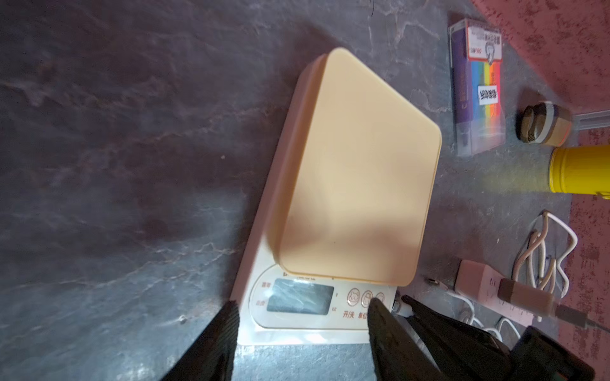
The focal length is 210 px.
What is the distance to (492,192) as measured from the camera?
0.319 metres

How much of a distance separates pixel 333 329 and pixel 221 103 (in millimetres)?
159

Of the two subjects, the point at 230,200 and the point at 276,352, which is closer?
the point at 230,200

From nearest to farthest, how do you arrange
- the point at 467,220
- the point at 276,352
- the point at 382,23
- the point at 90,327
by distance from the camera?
the point at 90,327 → the point at 276,352 → the point at 382,23 → the point at 467,220

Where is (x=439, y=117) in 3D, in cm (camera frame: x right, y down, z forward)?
(15.3, -7.4, 23.9)

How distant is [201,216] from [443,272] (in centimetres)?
27.8

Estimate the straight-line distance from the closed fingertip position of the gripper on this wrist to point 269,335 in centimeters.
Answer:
5.0

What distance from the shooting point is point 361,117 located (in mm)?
134

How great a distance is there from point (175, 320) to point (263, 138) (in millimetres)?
111

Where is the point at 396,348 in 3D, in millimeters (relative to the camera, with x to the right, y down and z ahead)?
(32, 51, 72)

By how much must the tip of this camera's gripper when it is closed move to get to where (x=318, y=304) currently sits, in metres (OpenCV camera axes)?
(0.010, 0.022, 0.049)

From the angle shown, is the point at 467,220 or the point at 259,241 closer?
the point at 259,241

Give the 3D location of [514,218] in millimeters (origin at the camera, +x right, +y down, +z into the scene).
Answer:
(365, 48, 368)

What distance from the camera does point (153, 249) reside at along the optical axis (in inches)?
4.45

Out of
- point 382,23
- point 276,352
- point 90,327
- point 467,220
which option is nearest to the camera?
point 90,327

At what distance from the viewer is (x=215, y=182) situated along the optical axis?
0.415 ft

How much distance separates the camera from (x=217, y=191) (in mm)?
127

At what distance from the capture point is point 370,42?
0.183 meters

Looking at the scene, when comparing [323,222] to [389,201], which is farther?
[389,201]

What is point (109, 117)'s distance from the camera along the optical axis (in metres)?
0.102

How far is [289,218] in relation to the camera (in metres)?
0.114

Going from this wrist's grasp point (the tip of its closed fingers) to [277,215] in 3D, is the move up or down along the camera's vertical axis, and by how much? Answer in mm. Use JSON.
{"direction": "up", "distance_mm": 36}

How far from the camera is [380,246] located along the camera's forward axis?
151 millimetres

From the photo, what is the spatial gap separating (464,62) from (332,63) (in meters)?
0.206

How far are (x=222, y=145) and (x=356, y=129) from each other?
82mm

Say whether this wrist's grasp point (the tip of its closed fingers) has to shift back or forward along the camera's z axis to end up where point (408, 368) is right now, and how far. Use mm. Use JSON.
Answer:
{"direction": "back", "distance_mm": 30}

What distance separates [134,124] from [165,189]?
0.033 m
